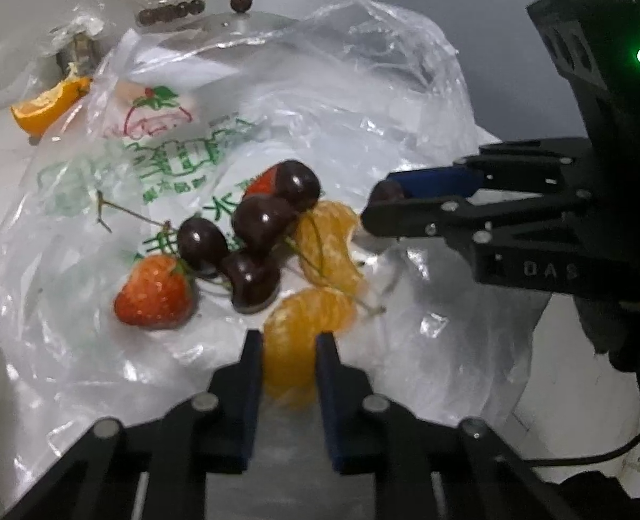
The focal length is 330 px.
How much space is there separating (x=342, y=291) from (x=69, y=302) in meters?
0.138

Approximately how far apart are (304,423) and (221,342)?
5.0 centimetres

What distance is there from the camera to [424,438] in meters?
0.069

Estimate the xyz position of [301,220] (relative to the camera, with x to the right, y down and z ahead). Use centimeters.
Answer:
(-0.9, -1.9, 15.6)

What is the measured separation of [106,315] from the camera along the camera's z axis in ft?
0.411

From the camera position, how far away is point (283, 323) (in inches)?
4.64

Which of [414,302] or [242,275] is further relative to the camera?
[414,302]

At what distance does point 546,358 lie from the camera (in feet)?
2.652

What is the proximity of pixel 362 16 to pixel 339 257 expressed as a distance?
17.3 cm

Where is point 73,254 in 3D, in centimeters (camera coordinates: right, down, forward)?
(-14.3, -0.3, 15.0)

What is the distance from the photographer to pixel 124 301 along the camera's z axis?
0.380 ft

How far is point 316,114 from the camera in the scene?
229 millimetres

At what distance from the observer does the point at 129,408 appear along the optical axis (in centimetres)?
10.2

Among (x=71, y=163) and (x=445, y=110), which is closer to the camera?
(x=71, y=163)

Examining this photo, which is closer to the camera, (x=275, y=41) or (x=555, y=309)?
(x=275, y=41)

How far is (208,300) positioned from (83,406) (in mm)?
77

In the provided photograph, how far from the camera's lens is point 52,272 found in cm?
13.9

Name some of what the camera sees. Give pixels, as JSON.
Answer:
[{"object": "clear plastic bag", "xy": [322, 93]}]
